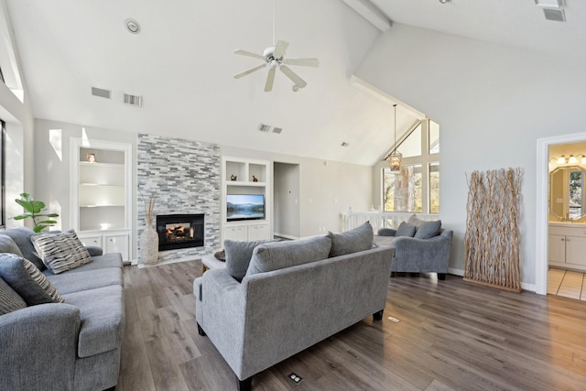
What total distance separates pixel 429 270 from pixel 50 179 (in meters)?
6.30

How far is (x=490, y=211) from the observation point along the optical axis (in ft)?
12.3

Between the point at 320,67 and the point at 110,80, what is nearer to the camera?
the point at 110,80

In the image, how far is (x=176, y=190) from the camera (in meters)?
5.21

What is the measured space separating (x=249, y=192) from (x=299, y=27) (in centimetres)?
393

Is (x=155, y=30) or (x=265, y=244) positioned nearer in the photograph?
(x=265, y=244)

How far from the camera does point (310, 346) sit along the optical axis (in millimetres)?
2121

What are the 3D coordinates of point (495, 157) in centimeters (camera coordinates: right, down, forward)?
(305, -56, 377)

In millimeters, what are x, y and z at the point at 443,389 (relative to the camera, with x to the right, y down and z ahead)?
(1012, 1304, 1686)

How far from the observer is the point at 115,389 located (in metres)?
1.70

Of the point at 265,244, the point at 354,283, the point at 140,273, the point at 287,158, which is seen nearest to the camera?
the point at 265,244

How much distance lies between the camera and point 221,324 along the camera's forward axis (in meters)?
1.86

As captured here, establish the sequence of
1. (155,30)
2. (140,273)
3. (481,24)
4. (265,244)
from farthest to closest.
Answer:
(140,273) > (155,30) > (481,24) > (265,244)

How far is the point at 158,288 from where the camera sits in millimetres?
3600

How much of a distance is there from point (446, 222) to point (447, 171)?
86 cm

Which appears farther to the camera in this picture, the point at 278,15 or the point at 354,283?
the point at 278,15

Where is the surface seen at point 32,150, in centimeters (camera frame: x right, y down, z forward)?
(-410, -71, 395)

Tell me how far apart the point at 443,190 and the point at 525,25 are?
2402mm

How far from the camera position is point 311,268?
6.25 feet

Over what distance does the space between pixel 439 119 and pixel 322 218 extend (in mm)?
4304

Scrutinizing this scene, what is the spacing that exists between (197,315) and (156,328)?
21.6 inches

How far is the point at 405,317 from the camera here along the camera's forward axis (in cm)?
270

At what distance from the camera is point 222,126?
5.42 meters
